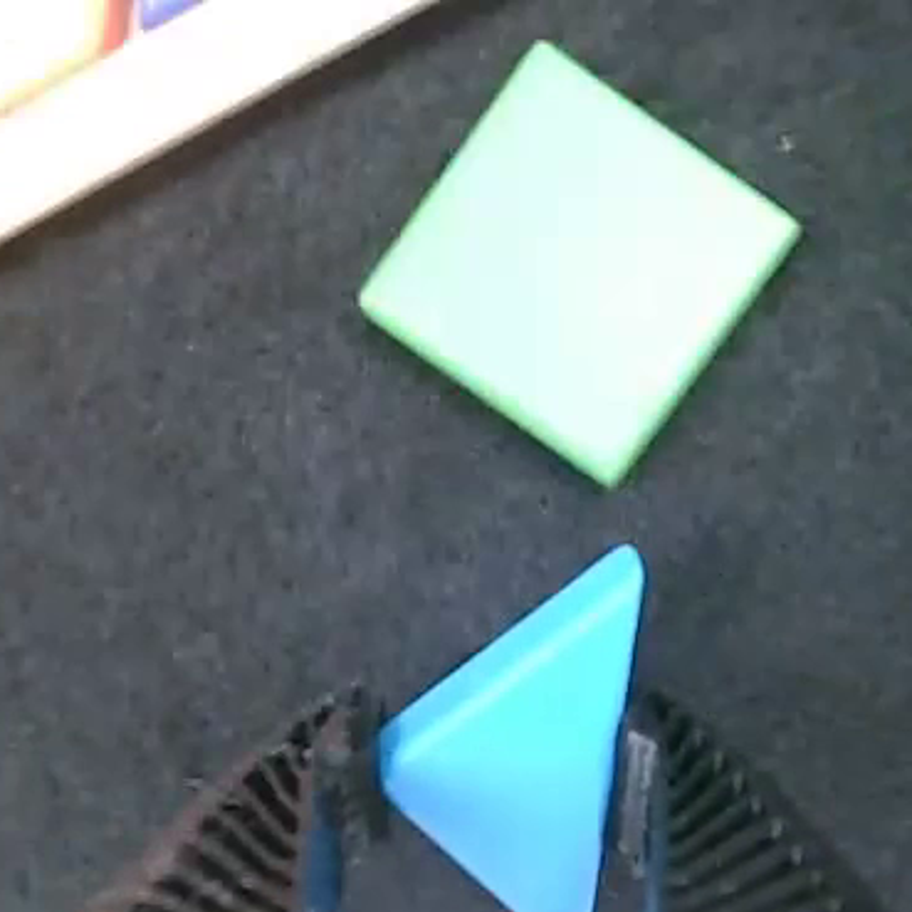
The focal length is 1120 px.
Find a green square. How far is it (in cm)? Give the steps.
Location: (584, 258)
Edge pixels: (483, 396), (671, 133)
Span in pixels = sqrt((671 - 483)^2 + (396 - 133)^2) = 323 px
True span: about 4.1 cm
Distance from the camera = focal length * true span / span in pixels = 1120 * 4.1 / 323 = 14.2 cm
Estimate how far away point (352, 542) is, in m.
0.17
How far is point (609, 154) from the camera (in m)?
0.14
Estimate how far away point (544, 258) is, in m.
0.14
